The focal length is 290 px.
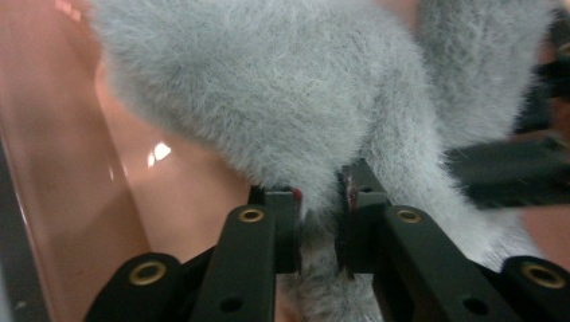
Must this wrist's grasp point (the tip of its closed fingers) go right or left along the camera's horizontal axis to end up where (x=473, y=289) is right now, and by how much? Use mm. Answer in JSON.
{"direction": "right", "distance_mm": 22}

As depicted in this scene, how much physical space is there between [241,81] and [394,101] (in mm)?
49

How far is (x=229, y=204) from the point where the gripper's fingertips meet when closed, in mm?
66

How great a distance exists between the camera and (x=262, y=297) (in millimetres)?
49

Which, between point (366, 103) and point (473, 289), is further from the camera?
point (366, 103)

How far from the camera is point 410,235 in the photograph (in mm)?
63

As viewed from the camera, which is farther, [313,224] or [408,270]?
[313,224]

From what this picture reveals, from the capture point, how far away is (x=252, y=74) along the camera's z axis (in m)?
0.09

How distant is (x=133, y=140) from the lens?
0.531 feet

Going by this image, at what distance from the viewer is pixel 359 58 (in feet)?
0.31

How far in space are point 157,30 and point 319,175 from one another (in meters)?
0.06

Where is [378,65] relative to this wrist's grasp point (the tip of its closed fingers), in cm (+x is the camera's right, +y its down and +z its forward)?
(2.1, -3.9, -1.9)

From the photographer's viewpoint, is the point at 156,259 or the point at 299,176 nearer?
the point at 156,259

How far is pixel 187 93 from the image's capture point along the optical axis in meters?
0.09

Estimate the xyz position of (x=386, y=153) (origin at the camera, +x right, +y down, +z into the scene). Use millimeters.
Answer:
(32, -2, 91)

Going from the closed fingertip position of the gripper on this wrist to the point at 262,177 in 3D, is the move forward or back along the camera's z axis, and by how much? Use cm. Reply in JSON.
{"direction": "back", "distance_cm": 2.6}

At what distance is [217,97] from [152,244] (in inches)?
4.19

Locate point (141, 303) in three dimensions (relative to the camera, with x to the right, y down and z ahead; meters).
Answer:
(-0.024, 0.023, 0.048)

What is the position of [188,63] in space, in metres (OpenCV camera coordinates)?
(-0.028, -0.029, 0.086)

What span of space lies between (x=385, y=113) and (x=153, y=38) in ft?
0.24

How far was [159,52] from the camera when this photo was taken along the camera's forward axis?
8.4 cm

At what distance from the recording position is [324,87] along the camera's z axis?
0.298 feet

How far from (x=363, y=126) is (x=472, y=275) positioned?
5.3cm

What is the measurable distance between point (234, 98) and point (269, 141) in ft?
0.05

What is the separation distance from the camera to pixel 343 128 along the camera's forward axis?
0.298 ft
